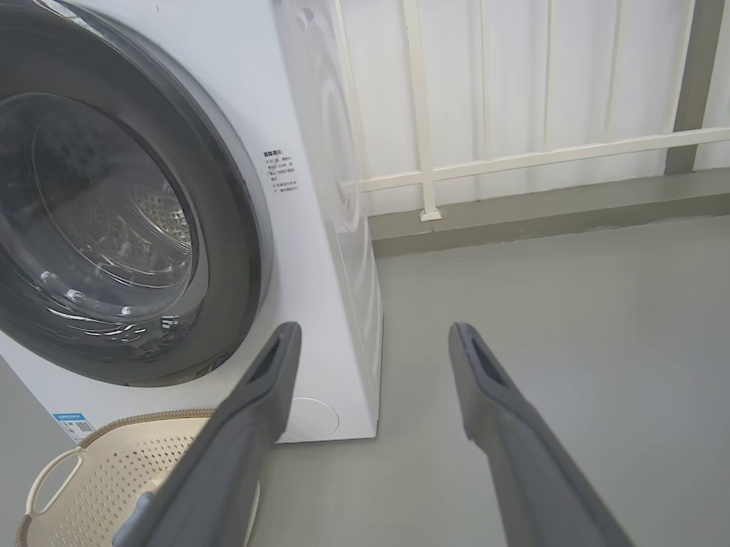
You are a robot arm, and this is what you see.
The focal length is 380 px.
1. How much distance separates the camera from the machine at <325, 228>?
45.1cm
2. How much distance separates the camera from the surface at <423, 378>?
75.9cm
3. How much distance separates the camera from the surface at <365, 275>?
72.4cm
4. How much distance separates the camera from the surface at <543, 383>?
69.2cm
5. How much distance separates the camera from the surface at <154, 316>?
52.1cm
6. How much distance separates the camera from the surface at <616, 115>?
115.8cm
